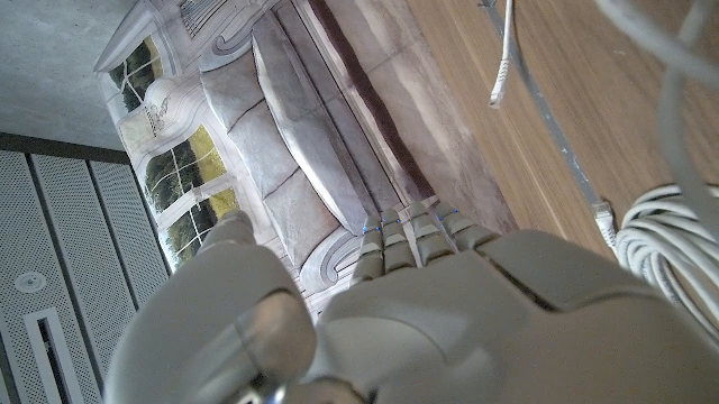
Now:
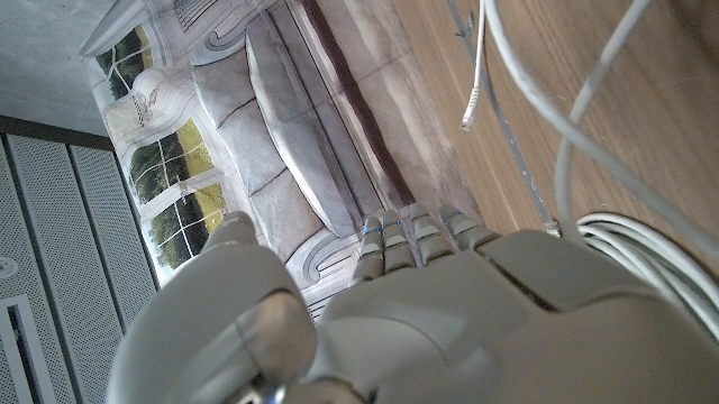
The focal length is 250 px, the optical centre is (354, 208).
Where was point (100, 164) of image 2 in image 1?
[118, 177]
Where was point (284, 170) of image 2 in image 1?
[297, 169]
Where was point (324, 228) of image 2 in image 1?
[340, 227]
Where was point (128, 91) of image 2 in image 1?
[141, 102]
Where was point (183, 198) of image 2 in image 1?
[198, 204]
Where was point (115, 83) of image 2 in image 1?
[128, 96]
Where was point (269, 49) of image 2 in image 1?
[275, 49]
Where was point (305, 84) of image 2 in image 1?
[313, 81]
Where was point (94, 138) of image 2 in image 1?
[112, 153]
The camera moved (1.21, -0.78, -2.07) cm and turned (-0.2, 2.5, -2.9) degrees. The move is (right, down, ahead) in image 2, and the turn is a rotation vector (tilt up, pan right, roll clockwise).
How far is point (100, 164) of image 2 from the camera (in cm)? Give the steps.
Same point in image 1: (118, 177)
Lens distortion: small
Corrected for the turn = (118, 177) rotated by (0.2, -2.5, 2.9) degrees = (98, 162)
Shift in x = 98 − 100 = -2 px, too small to triangulate
Estimated depth ≈ 128.1 cm
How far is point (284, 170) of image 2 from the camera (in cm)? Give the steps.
Same point in image 1: (297, 169)
Lens distortion: small
Corrected for the turn = (297, 169) rotated by (0.2, -2.5, 2.9) degrees = (287, 165)
Shift in y = 165 − 170 = -5 px, too small to triangulate
Estimated depth ≈ 61.8 cm
